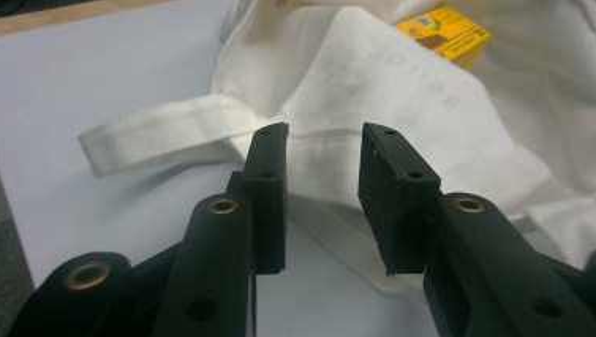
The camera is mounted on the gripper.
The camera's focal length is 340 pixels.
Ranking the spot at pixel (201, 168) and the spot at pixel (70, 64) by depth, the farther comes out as the spot at pixel (70, 64).
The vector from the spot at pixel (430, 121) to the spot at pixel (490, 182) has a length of 4.3 cm.
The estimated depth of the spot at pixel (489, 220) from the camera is 7.0 cm.
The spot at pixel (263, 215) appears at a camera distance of 8.3 cm.
